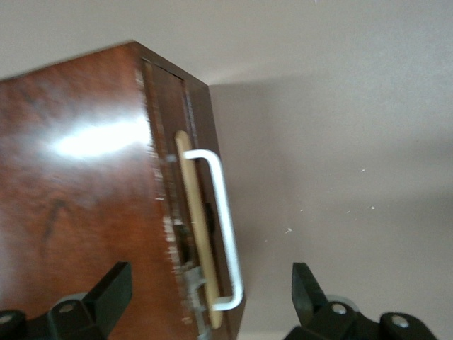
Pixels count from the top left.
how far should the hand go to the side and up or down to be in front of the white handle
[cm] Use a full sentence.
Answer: The horizontal and vertical correction to target the white handle is 0.6 centimetres right and 7.7 centimetres down.
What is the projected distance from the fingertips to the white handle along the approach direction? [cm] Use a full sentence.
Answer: For the fingertips to be even with the white handle, the arm must advance 10.1 centimetres.
